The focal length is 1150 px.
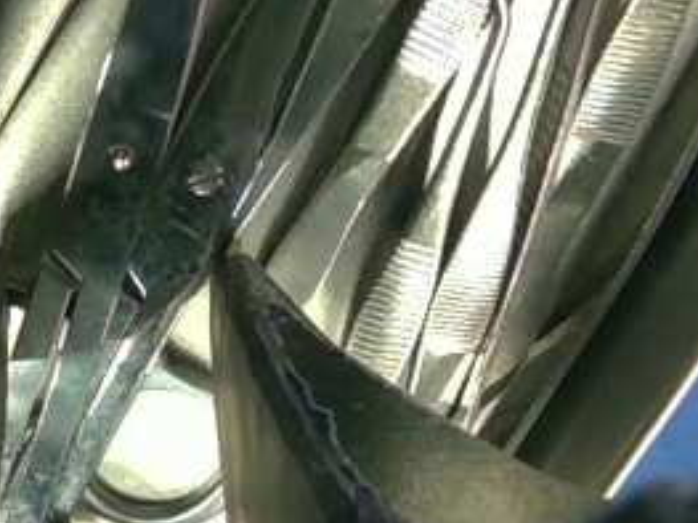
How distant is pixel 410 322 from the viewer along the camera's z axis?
15.2cm

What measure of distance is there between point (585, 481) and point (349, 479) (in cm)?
7.2

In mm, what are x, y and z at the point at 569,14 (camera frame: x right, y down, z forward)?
(24, -28, 136)

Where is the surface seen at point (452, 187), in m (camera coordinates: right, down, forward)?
(0.012, -0.009, 0.144)

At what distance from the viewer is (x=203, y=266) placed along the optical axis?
14.8 centimetres

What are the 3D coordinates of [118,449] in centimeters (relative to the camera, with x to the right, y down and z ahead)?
(-3.4, 2.7, 16.5)

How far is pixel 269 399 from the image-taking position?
10.0 cm

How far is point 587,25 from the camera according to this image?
13.7 cm

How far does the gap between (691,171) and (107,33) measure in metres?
0.071

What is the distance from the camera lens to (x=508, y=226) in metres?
0.147

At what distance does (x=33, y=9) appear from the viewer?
0.433ft

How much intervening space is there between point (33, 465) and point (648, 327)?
0.271 feet

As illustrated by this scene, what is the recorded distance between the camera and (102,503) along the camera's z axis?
0.549 ft

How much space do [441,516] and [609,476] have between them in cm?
7.3

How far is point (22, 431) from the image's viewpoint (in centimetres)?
15.7

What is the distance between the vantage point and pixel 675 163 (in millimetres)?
145
